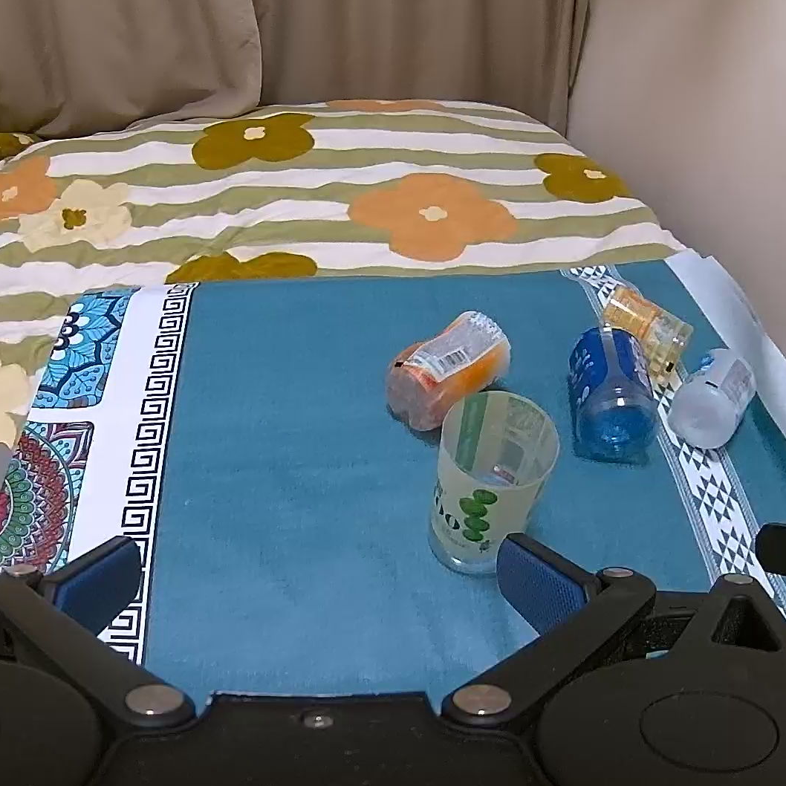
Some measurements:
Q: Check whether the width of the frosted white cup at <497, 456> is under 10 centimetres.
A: yes
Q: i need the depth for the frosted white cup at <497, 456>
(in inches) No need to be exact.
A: It's roughly 12 inches from the lens.
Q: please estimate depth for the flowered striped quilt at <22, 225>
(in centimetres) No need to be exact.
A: Its depth is about 99 centimetres.
